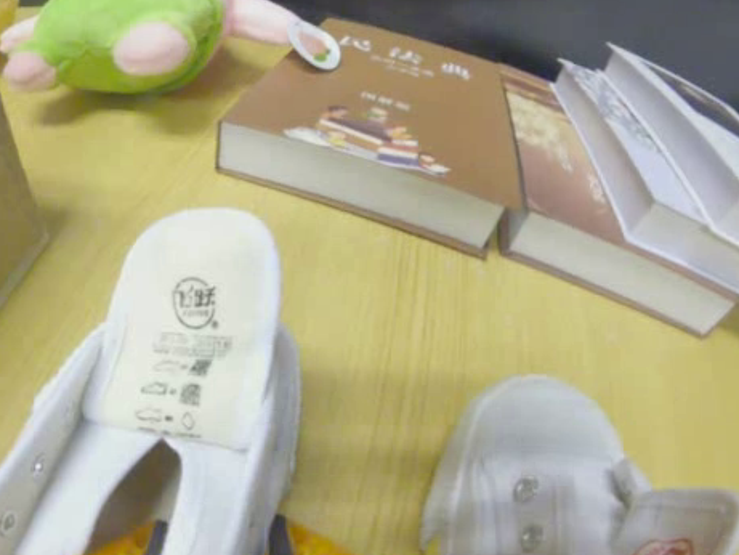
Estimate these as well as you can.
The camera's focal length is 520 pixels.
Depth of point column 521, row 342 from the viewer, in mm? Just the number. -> 253
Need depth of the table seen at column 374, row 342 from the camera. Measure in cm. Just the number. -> 23.1
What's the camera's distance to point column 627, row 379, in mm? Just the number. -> 256
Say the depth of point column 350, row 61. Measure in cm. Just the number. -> 37.6
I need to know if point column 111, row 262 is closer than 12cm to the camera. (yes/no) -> no
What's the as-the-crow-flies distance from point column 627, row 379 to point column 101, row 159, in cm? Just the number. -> 33.4
